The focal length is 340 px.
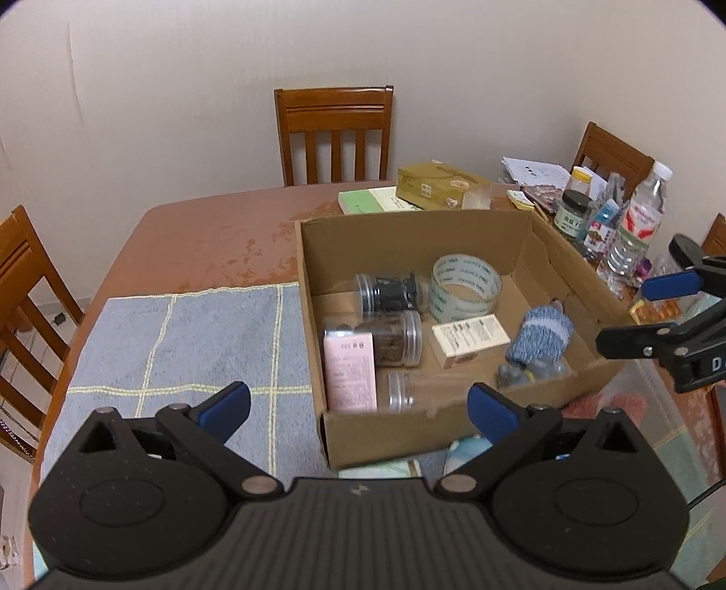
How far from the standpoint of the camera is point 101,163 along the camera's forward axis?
928 millimetres

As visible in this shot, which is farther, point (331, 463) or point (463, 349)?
point (463, 349)

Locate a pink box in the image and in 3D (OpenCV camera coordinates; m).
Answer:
[350, 370], at (-0.007, 0.051, 0.265)

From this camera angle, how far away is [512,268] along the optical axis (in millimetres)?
433

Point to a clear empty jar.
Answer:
[408,391]

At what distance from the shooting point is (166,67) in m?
0.77

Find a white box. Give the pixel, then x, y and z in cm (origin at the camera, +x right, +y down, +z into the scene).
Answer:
(469, 337), at (11.3, 3.2, 33.3)

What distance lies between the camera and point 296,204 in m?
0.58

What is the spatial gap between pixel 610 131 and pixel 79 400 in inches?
68.16

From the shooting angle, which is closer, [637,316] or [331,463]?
[331,463]

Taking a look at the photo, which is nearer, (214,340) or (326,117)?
(214,340)

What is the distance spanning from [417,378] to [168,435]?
24.3 cm

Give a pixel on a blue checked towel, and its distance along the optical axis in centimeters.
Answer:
(181, 344), 34.2 centimeters

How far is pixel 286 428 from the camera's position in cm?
28.3

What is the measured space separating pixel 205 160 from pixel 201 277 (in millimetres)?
850

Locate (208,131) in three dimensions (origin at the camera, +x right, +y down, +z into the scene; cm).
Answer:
(-52.0, -60.2, 97.4)

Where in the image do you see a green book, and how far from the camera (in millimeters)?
[367, 199], 546 millimeters

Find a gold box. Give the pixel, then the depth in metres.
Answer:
[435, 183], 0.478 metres

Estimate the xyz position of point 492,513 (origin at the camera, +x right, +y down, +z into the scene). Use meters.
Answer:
(0.025, 0.039, 0.051)

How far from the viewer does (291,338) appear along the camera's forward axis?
35.7 centimetres

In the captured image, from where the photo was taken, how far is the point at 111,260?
4.003 feet

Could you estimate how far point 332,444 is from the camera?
21.0 centimetres

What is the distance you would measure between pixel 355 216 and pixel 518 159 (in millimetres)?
1091
